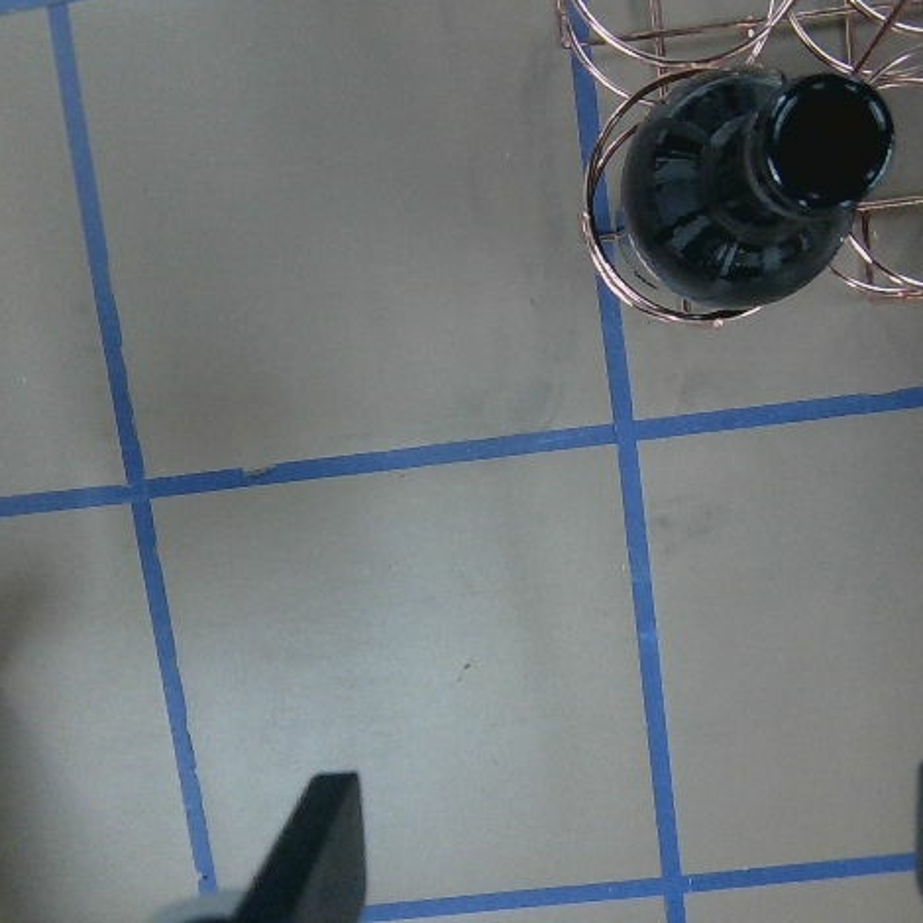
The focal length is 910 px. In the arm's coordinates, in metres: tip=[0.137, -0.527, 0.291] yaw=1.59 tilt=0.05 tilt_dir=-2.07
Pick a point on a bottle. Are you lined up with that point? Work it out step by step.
Bottle: pixel (751, 167)
Spot straight below the gripper: (616, 528)
Gap right in the image ≈ 0.026 m
Gap up in the image ≈ 0.115 m
Image right, in the arm's axes = (cos(yaw), sin(yaw)) = (cos(1.59), sin(1.59)) = (-0.019, 1.000)
Image up, in the arm's axes = (-sin(yaw), cos(yaw)) = (-1.000, -0.019)
Move = gap right × image right + gap up × image up = 0.026 × (-0.019, 1.000) + 0.115 × (-1.000, -0.019) = (-0.115, 0.024) m
Goal = tip + move = (0.137, -0.527) + (-0.115, 0.024) = (0.022, -0.503) m
Length of the move = √((-0.115)² + 0.024²) = 0.117 m
Lined up (within 0.02 m)? 0.117 ≥ 0.02, so no
